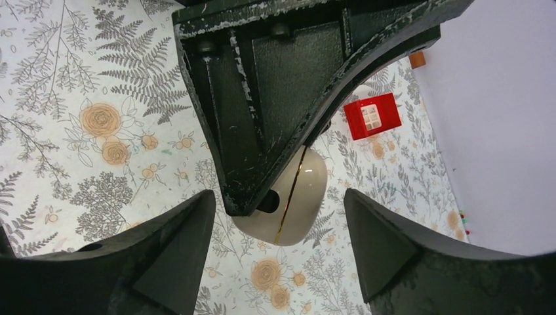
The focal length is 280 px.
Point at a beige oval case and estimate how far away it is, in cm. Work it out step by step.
Position in the image: (280, 228)
Edge pixels: (257, 238), (326, 169)
Span in the image = √((326 - 257)² + (238 - 169)²) = 98 px
Physical span ≈ 4.8 cm
Distance from the camera = focal length × physical span / span in the image = 280 × 4.8 / 98 = 13.7 cm
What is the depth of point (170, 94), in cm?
36.7
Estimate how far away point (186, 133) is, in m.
0.371
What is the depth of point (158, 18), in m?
0.371
